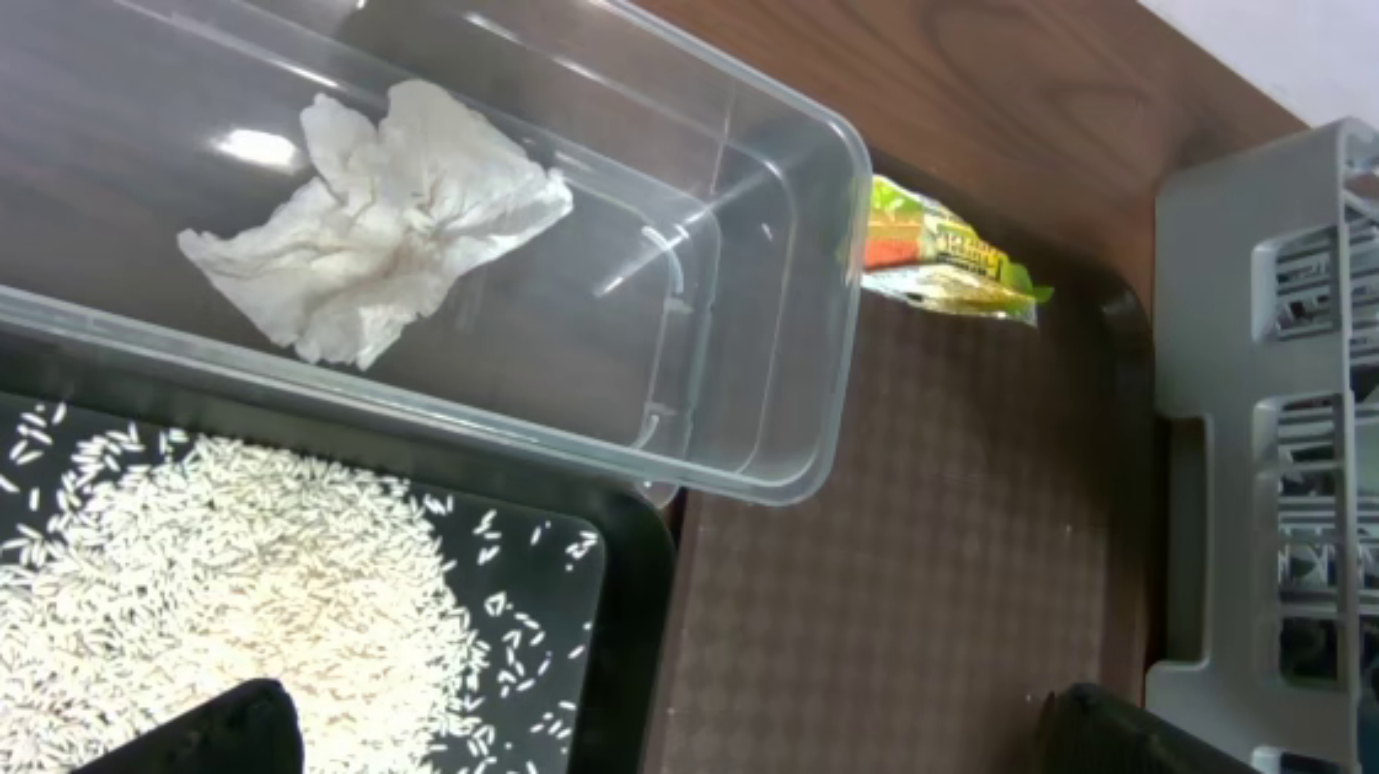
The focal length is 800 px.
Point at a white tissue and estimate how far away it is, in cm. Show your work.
Pixel: (431, 195)
Endpoints: (264, 332), (480, 116)
Span in pixels = √((480 − 264)² + (332 − 116)²) = 305 px
True span ≈ 10.1 cm
Distance = focal length × true span / span in pixels = 800 × 10.1 / 305 = 26.5 cm
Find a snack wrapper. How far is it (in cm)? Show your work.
Pixel: (935, 266)
Endpoints: (927, 309), (967, 224)
Span in pixels = √((967 − 927)² + (309 − 224)²) = 94 px
True span ≈ 5.1 cm
Distance = focal length × true span / span in pixels = 800 × 5.1 / 94 = 43.4 cm
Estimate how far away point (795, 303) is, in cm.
27.7
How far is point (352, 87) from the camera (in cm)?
28.6
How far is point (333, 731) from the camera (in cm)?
26.9
